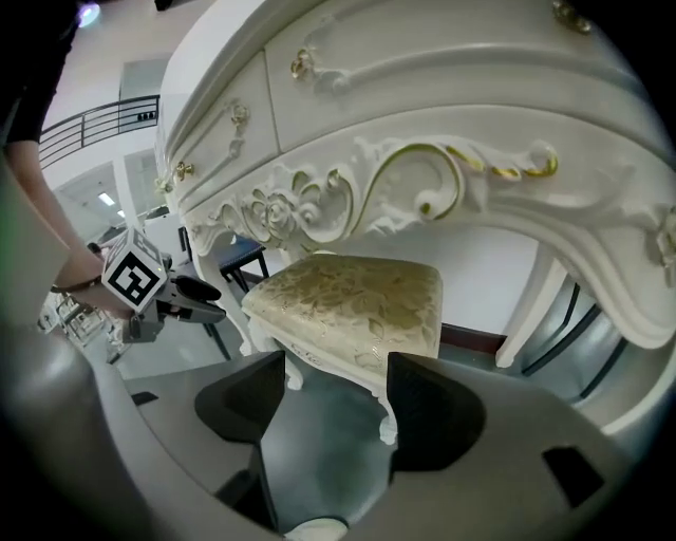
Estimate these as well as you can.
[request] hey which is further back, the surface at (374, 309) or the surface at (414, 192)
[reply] surface at (374, 309)
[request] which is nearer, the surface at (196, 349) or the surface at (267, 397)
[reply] surface at (267, 397)
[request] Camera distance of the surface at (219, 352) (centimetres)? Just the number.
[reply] 65.6
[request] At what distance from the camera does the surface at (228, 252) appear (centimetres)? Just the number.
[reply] 69.6
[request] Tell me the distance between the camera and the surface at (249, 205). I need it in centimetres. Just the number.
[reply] 14.3
